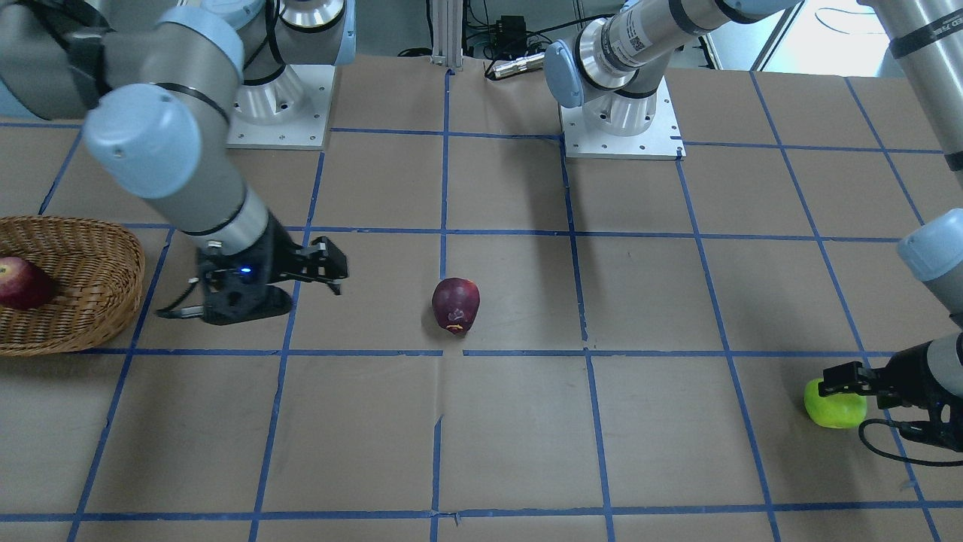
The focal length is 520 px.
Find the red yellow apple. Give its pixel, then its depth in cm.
(23, 286), 79.9 cm
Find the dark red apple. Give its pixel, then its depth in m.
(454, 300), 0.828 m
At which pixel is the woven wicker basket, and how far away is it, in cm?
(98, 267), 88.5 cm
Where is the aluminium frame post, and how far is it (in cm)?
(446, 15), 108.9 cm
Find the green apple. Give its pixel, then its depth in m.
(838, 410), 0.769 m
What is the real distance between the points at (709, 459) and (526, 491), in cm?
28.3
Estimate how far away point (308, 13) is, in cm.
87.1
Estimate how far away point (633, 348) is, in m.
0.873
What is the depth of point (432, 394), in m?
0.821
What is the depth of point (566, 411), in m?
0.812
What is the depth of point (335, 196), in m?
0.996
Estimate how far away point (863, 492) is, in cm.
77.4
